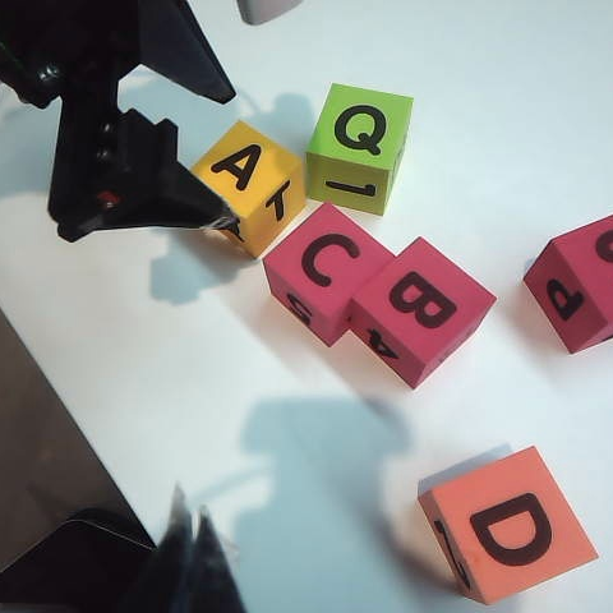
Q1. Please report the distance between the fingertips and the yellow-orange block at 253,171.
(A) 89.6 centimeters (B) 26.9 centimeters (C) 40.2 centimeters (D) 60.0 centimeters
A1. (B)

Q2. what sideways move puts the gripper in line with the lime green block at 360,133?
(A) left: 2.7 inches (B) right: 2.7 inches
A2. (B)

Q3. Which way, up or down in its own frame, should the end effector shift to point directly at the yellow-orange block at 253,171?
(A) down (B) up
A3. (A)

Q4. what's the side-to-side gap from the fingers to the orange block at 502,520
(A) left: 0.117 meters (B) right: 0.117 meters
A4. (B)

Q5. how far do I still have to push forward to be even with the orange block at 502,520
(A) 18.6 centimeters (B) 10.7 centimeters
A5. (B)

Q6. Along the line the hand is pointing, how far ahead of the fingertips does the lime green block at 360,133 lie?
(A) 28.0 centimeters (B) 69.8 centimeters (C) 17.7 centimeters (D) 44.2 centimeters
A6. (A)

